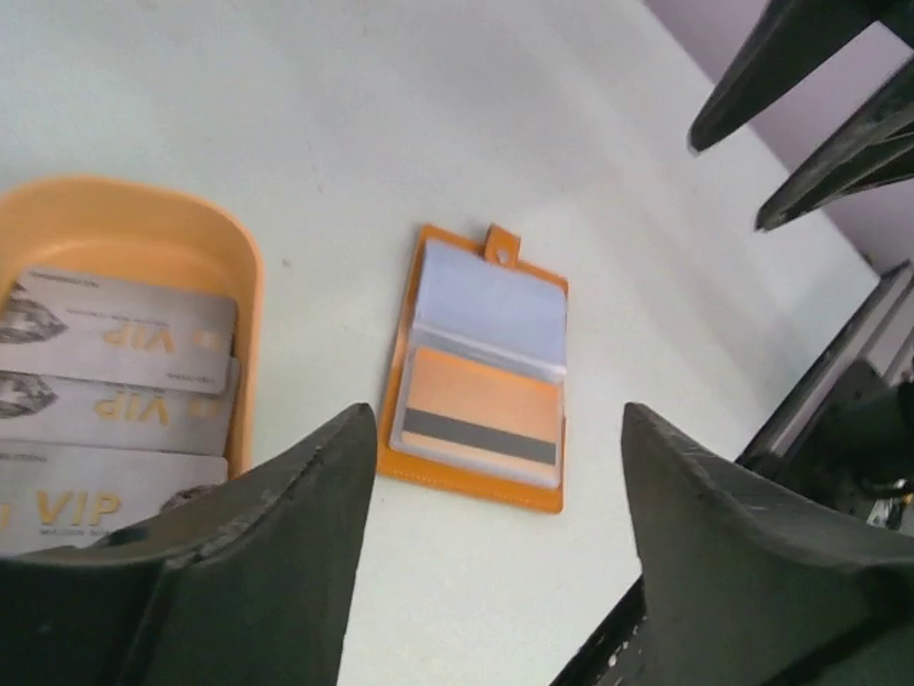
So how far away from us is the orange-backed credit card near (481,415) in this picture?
approximately 32.3 centimetres
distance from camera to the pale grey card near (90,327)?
approximately 25.8 centimetres
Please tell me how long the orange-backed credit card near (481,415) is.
approximately 9.0 centimetres
